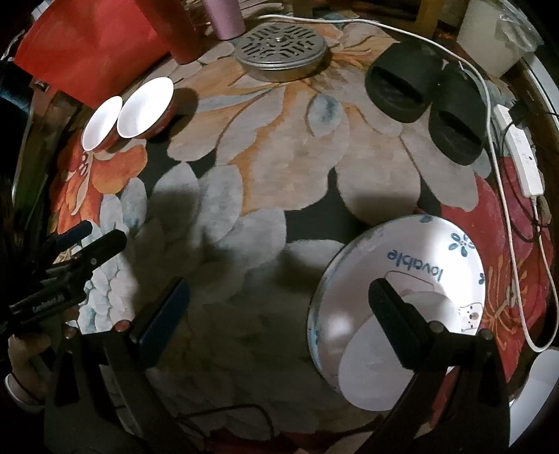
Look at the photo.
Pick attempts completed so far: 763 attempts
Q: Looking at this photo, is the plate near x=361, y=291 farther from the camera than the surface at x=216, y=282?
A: No.
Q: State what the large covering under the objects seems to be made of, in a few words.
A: Floral-patterned fabric
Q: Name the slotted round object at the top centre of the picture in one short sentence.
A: It is a round, grey metallic-looking object with slots in its top.
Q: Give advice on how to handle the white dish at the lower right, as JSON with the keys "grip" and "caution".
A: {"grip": "Hold it gently by the rim and keep it level", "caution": "Mind the white item resting on it, which could slide off"}
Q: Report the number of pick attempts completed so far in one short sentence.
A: So far, 763 pick attempts have been completed.
